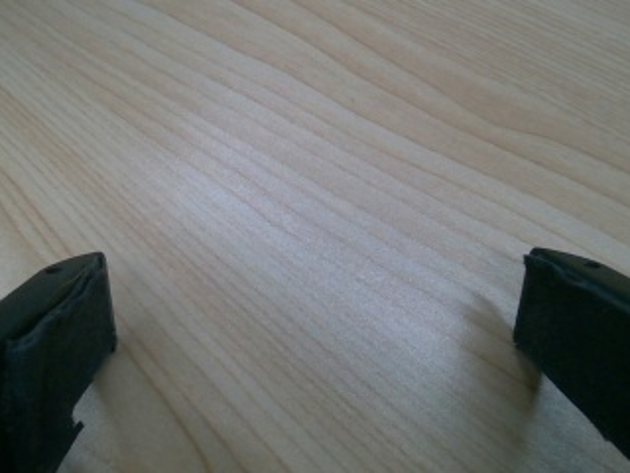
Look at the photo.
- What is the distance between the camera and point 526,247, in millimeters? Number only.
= 112
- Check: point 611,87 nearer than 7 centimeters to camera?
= Nope
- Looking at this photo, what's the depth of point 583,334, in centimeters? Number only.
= 7.4
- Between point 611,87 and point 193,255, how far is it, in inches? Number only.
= 5.4
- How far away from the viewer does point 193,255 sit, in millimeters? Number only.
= 103
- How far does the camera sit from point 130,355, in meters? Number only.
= 0.090
